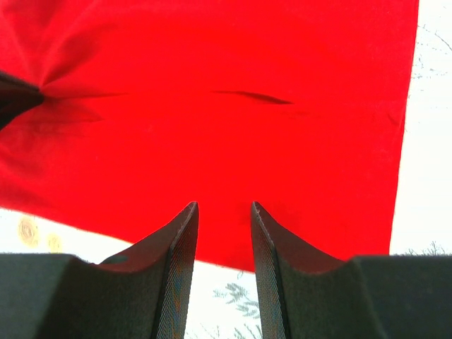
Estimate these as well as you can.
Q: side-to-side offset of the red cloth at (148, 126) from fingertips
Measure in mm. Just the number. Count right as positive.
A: -63
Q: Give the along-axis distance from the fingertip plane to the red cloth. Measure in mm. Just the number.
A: 94
